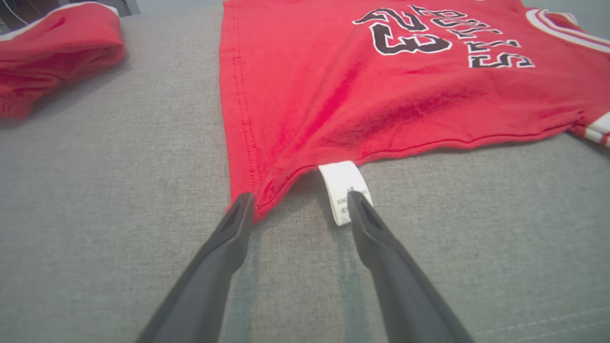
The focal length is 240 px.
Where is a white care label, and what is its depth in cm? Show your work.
Pixel: (340, 186)
Opposite edges: (328, 196), (366, 185)
Span in the image = sqrt((366 - 328)**2 + (196 - 185)**2) = 40 px
Actual span ~ 2.1 cm
Depth = focal length * actual span / span in the image = 240 * 2.1 / 40 = 12.6 cm
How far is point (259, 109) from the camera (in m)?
0.170
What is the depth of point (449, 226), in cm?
12.8
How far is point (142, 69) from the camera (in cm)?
21.0
